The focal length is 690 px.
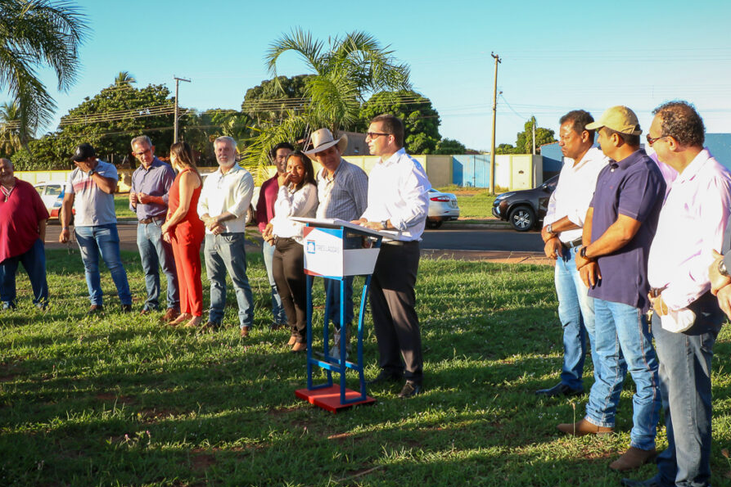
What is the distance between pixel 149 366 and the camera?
21.2 feet

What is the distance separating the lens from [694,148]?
129 inches

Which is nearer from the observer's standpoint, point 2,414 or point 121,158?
point 2,414

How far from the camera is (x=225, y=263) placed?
25.5 feet

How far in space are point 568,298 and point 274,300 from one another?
3.76m

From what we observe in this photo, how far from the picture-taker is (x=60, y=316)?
8.61 meters

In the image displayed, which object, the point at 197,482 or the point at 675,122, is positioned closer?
the point at 675,122

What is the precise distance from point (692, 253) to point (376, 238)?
101 inches

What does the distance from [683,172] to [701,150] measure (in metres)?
0.17

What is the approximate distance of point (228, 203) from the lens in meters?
7.58

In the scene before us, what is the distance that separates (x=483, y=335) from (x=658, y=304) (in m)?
4.14

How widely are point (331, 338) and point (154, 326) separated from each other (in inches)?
84.9

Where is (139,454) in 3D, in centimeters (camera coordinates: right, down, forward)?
(-142, 133, 441)

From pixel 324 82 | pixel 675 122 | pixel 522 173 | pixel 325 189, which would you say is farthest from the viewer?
pixel 522 173

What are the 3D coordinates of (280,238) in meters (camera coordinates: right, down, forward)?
(-0.84, -0.05, 6.89)

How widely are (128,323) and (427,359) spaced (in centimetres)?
371

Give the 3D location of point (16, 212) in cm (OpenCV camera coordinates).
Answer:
(-445, -39, 918)

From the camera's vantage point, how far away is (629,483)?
12.0 feet

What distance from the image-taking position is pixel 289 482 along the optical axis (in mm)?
3922

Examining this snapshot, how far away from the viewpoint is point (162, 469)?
4.15m

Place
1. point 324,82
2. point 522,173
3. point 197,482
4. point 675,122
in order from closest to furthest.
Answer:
point 675,122
point 197,482
point 324,82
point 522,173

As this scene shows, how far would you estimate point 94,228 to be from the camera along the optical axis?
29.2ft

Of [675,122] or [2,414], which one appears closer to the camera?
[675,122]
